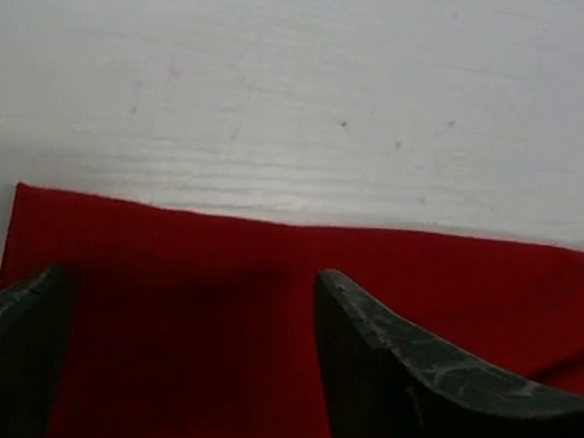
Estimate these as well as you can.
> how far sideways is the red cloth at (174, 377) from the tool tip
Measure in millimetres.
4 millimeters to the left
